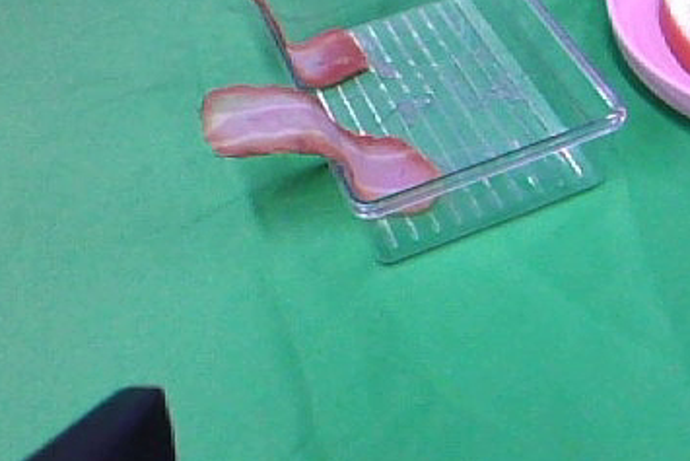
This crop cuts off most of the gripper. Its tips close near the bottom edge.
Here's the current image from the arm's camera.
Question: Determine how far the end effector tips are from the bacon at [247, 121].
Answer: 314mm

